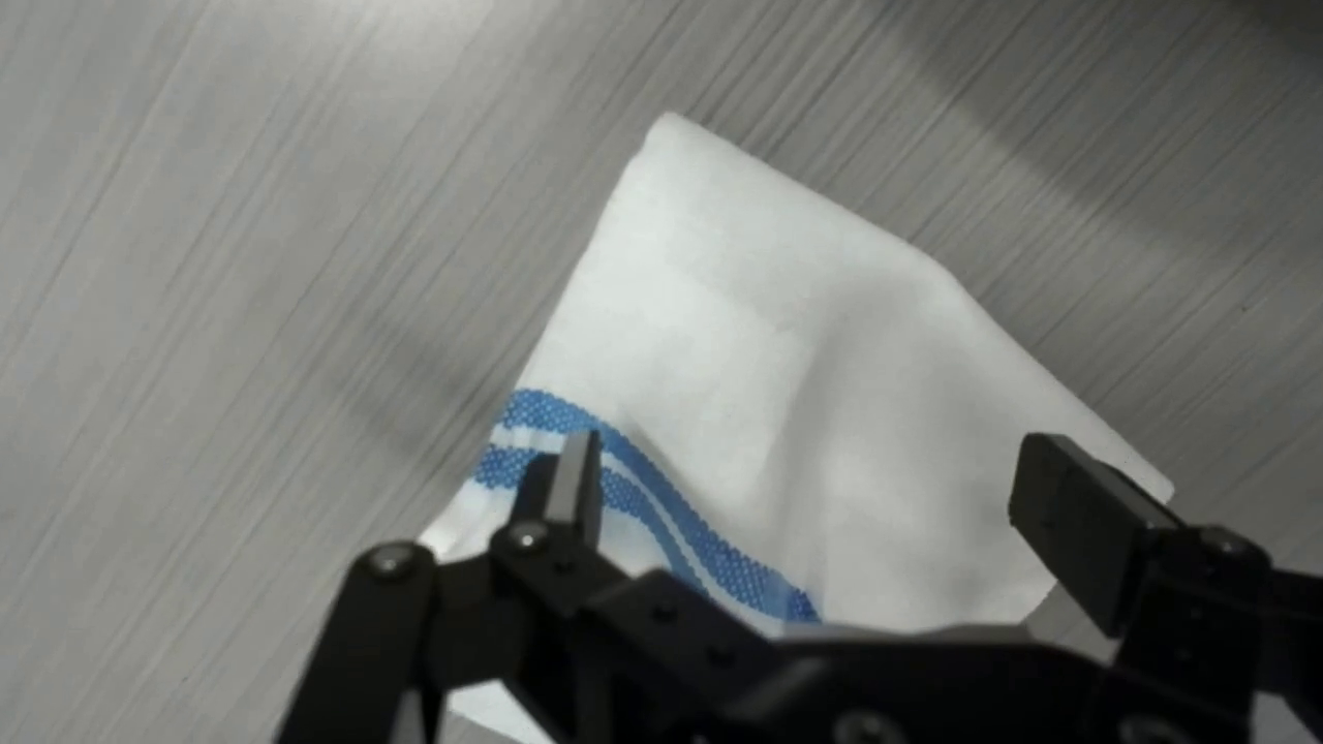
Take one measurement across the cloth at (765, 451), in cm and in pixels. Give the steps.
Real size ≈ 14.5 cm
Opposite edges: (546, 330), (1038, 602)
Apparent size = √((1038 − 546)² + (602 − 330)²) = 562 px
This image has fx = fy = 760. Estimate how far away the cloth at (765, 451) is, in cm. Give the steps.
Distance = focal length × real size / apparent size = 760 × 14.5 / 562 = 19.6 cm
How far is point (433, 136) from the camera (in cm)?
18.0
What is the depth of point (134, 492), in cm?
21.2
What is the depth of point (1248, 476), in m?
0.199
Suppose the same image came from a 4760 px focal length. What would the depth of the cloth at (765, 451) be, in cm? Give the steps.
Distance = focal length × real size / apparent size = 4760 × 14.5 / 562 = 122.8 cm
